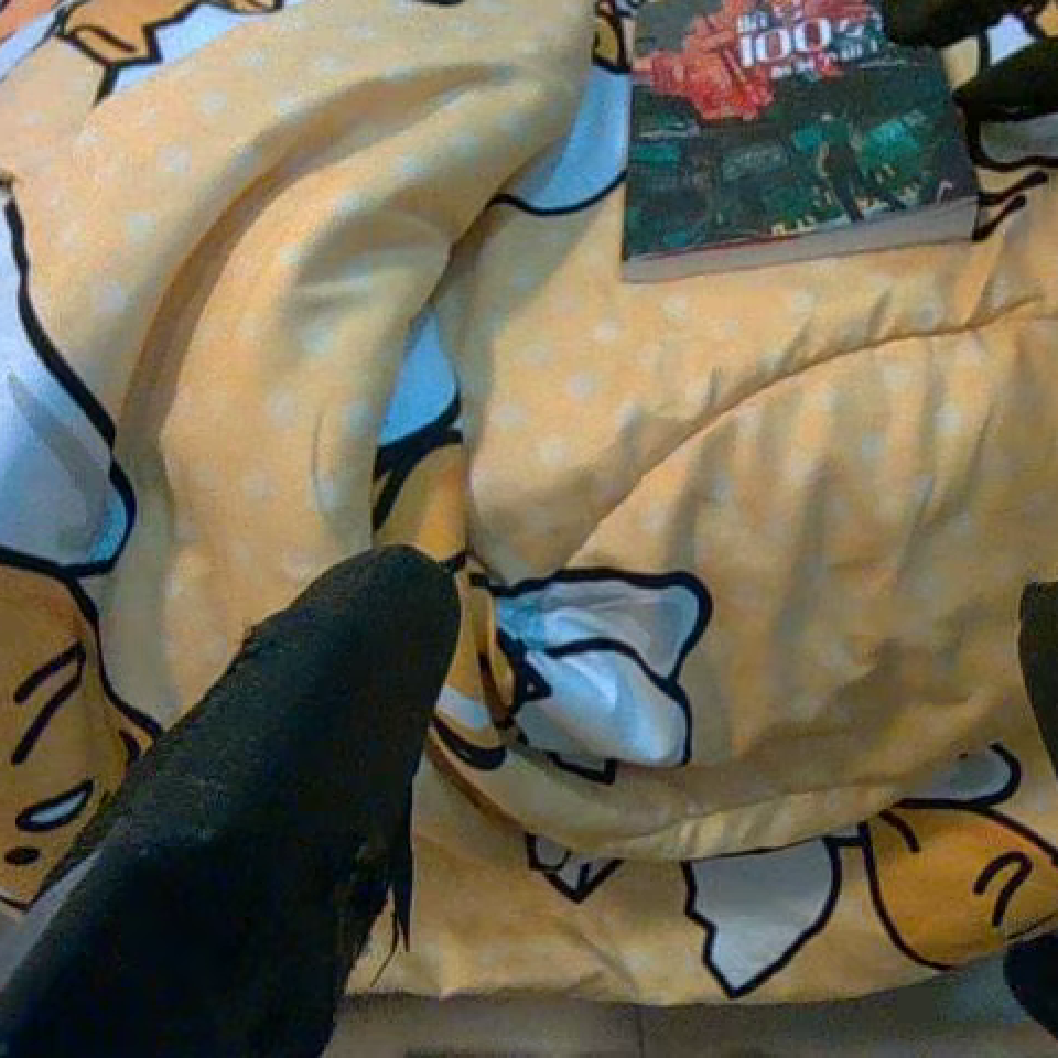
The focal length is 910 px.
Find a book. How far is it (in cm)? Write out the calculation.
Position in the image: (794, 137)
Opposite edges: (631, 141), (964, 141)
Apparent size = 964 - 631 = 333 px
Real size ≈ 14.3 cm
Distance from the camera = focal length × real size / apparent size = 910 × 14.3 / 333 = 39.1 cm
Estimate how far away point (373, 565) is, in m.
0.09
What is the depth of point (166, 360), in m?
0.31
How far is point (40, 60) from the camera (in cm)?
43.5
